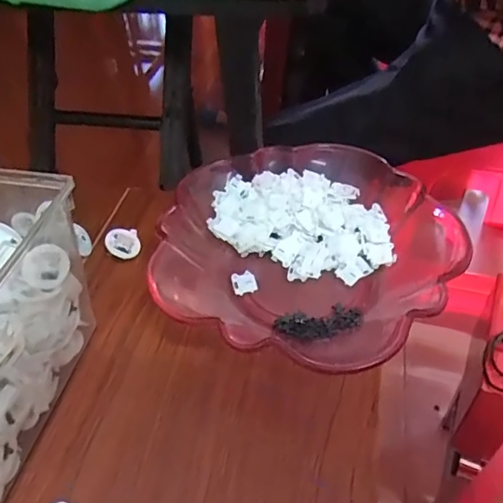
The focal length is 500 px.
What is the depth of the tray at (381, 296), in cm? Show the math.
Opposite edges: (149, 260), (471, 260)
Physical size ≈ 28.0 cm
Size in the image = 471 - 149 = 322 px
Depth = focal length × physical size / size in the image = 500 × 28.0 / 322 = 43.5 cm
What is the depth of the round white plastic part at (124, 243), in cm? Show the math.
Opposite edges: (104, 243), (141, 244)
Physical size ≈ 3.5 cm
Size in the image = √((141 - 104)² + (244 - 243)²) = 37 px
Depth = focal length × physical size / size in the image = 500 × 3.5 / 37 = 47.3 cm
